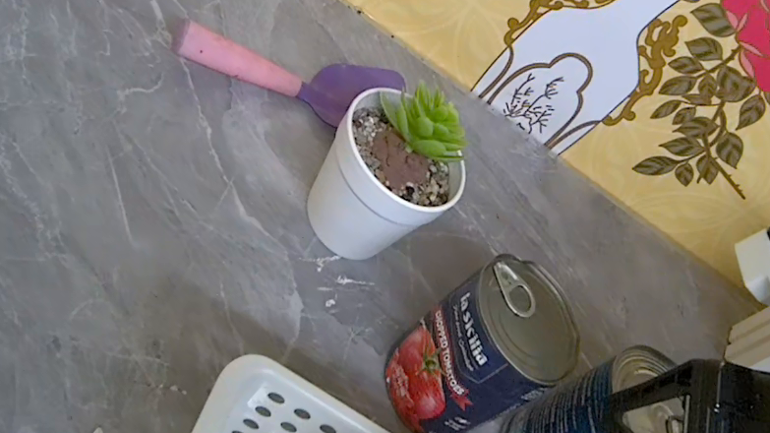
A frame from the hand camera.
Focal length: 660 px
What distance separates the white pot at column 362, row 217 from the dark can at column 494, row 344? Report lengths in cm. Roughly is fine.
About 12 cm.
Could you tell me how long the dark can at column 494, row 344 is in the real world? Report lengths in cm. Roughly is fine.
About 12 cm.
